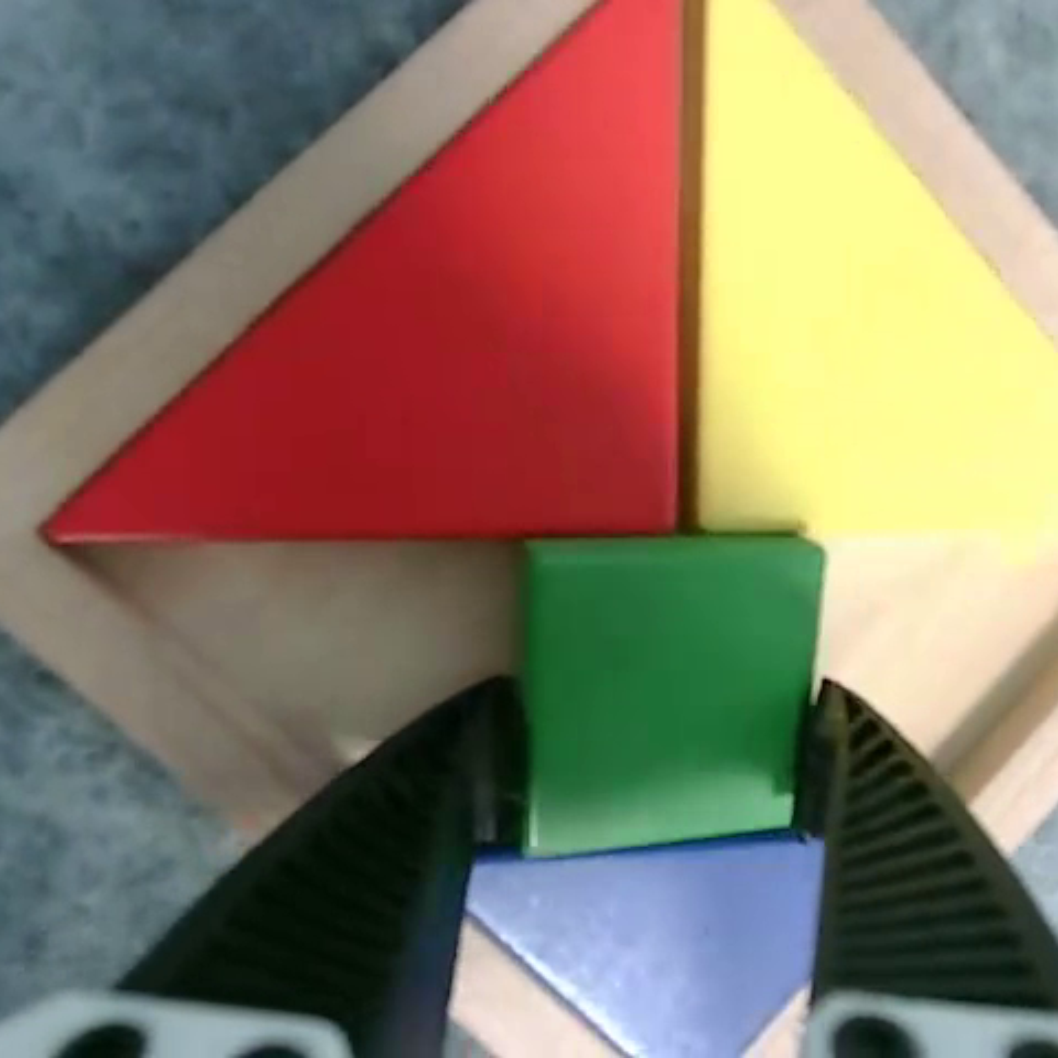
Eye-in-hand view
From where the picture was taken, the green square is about 111 mm away.
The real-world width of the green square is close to 33 mm.
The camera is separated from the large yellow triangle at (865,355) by 122 mm.
